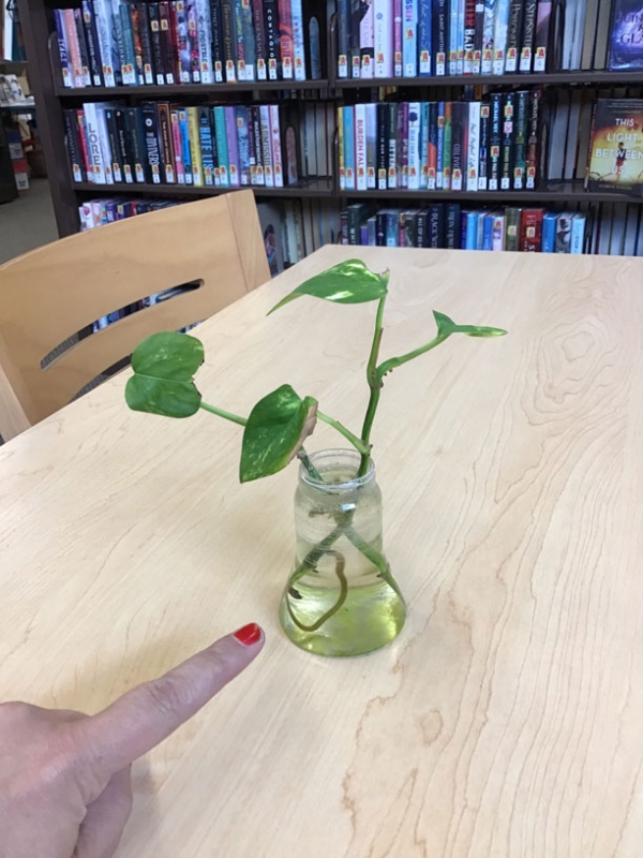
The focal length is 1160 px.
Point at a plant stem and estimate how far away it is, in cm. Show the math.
Pixel: (374, 387)
Edge pixels: (361, 475), (383, 295)
Apparent size = √((383 - 361)² + (475 - 295)²) = 181 px
Physical size ≈ 9.3 cm
Distance = focal length · physical size / apparent size = 1160 · 9.3 / 181 = 59.6 cm
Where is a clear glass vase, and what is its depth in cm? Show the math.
Pixel: (340, 562)
Edge pixels: (335, 450), (344, 654)
Apparent size = √((344 - 335)² + (654 - 450)²) = 204 px
Physical size ≈ 11.2 cm
Distance = focal length · physical size / apparent size = 1160 · 11.2 / 204 = 63.7 cm
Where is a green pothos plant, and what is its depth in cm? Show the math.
Pixel: (283, 404)
Edge pixels: (129, 401), (502, 334)
Apparent size = √((502 - 129)² + (401 - 334)²) = 379 px
Physical size ≈ 19.0 cm
Distance = focal length · physical size / apparent size = 1160 · 19.0 / 379 = 58.2 cm
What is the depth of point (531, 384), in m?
0.942
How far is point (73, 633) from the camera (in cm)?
66.9
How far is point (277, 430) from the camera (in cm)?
55.6
